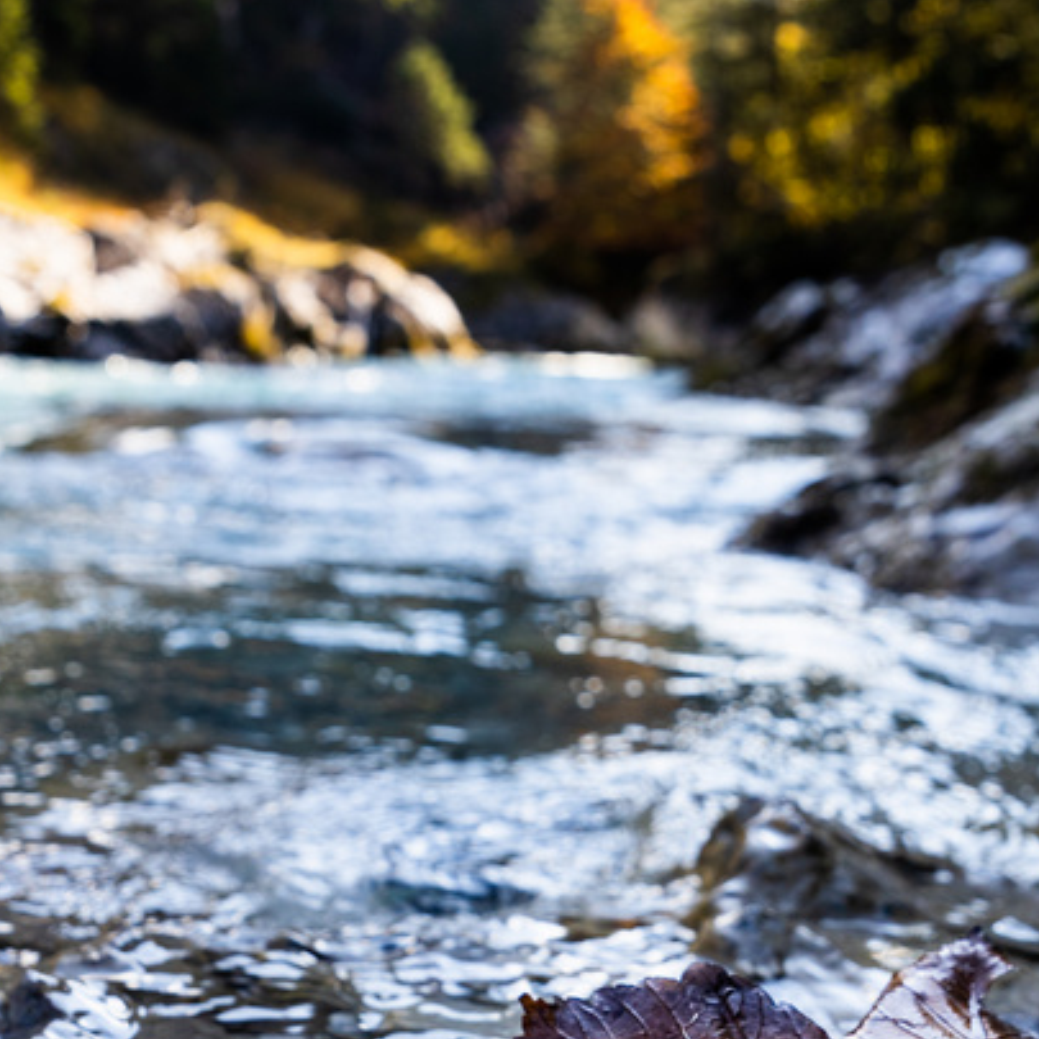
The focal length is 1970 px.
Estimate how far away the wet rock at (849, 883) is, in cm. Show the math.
Edge pixels: (706, 838), (948, 930)
Physical span ≈ 7.6 cm
Apparent span = √((948 - 706)² + (930 - 838)²) = 259 px
Depth = focal length × physical span / apparent span = 1970 × 7.6 / 259 = 57.8 cm
